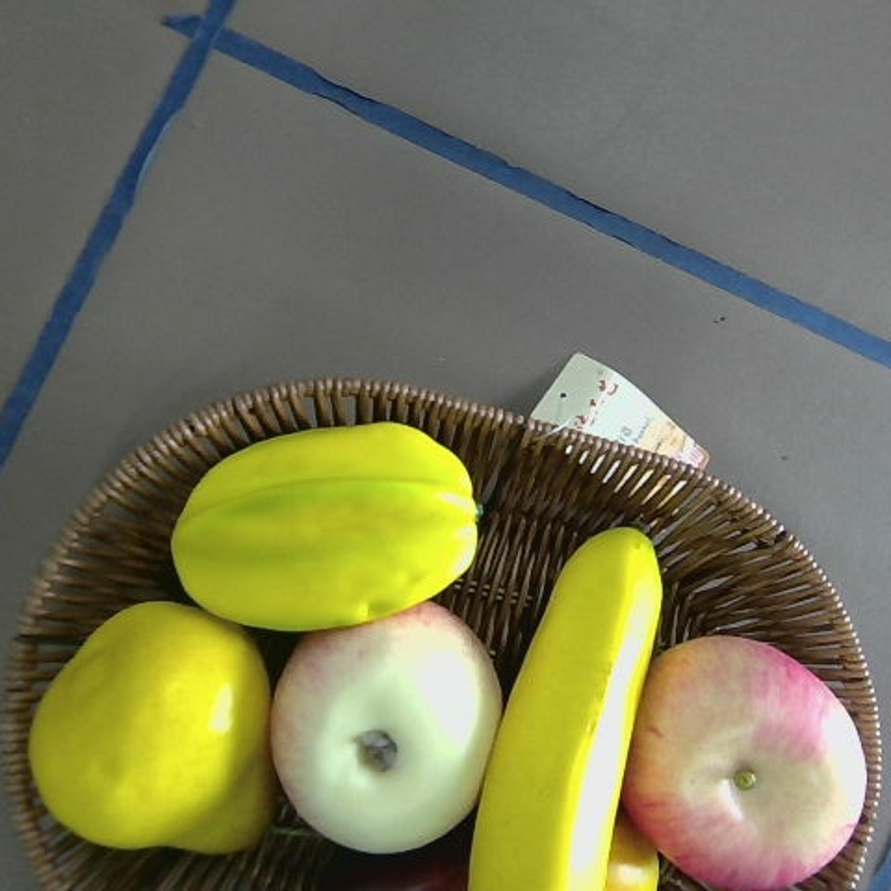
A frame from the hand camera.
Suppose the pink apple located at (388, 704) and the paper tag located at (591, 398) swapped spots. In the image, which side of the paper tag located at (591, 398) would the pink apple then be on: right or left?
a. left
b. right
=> b
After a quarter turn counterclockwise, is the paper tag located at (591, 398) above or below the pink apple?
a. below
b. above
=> b
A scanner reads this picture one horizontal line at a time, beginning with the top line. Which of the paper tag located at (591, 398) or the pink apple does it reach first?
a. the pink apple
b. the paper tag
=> b
